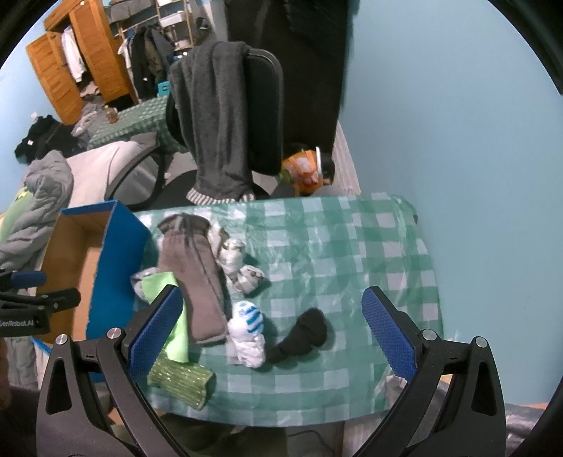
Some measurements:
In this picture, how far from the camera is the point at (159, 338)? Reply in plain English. Close to 3.1 inches.
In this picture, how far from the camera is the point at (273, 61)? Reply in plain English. Close to 15.7 inches.
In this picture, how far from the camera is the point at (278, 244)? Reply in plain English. Close to 14.3 inches.
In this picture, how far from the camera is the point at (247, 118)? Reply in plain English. Close to 20.9 inches.
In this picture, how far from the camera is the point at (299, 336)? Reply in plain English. Close to 10.2 inches.
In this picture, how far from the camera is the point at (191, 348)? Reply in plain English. Close to 11.2 inches.
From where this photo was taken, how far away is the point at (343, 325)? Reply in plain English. 11.4 inches from the camera.
